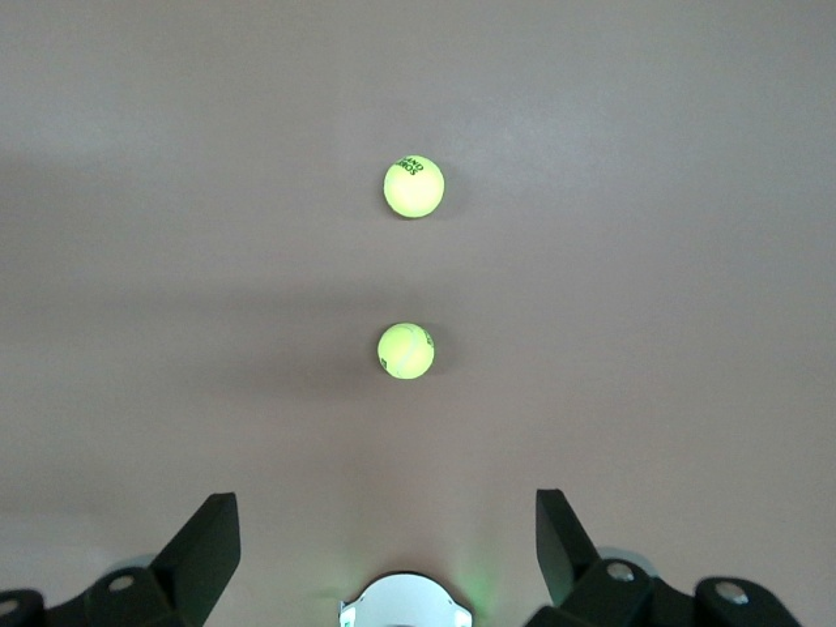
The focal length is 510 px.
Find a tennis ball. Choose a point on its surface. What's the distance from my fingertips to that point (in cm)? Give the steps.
Where the fingertips would meet: pixel (387, 499), depth: about 16.4 cm
Tennis ball: pixel (405, 346), depth: about 59.3 cm
Forward = object depth - fingertip depth = 59.3 - 16.4 = 42.9 cm
Right of the fingertips: about -0.7 cm
Down from the fingertips: about -2.3 cm
Total distance = sqrt(forward^2 + right^2 + down^2) = sqrt(42.9^2 + (-0.7)^2 + (-2.3)^2) = 43.0 cm
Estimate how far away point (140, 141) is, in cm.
59.8
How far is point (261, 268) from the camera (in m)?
0.628
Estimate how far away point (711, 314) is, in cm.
62.5
